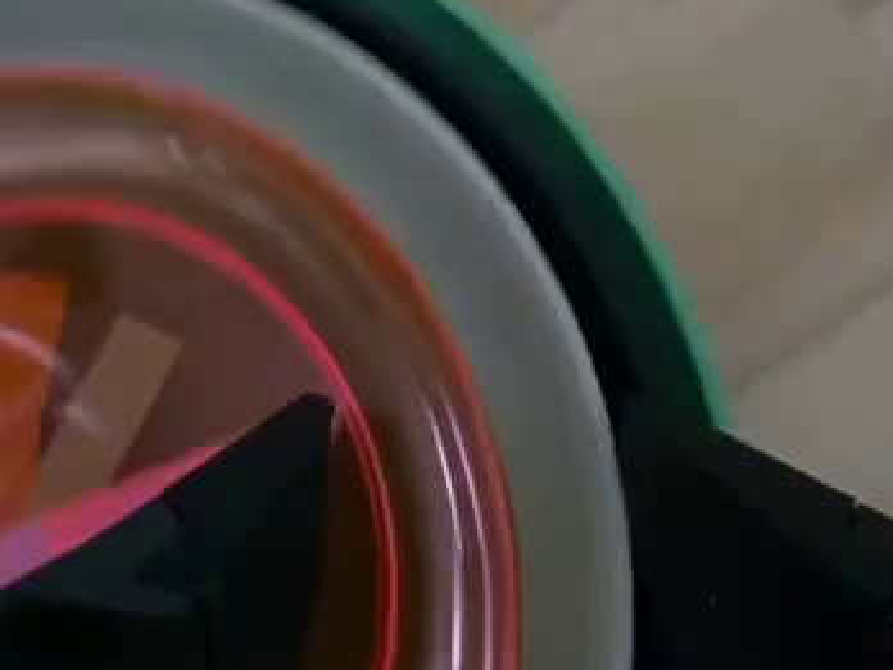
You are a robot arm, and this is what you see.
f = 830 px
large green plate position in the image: (x=601, y=240)
